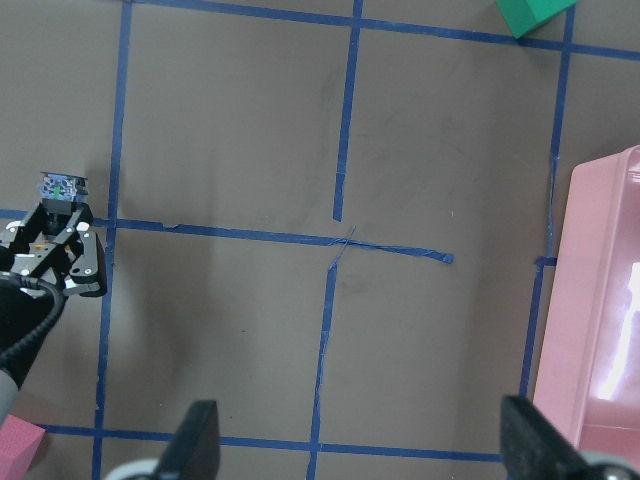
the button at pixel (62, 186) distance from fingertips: 39.1 cm
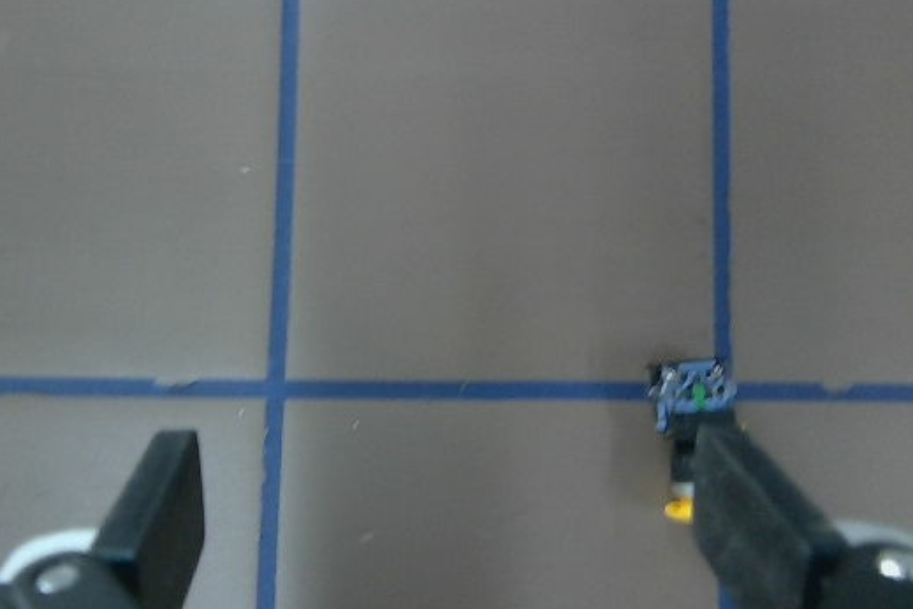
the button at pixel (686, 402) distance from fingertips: 30.2 cm
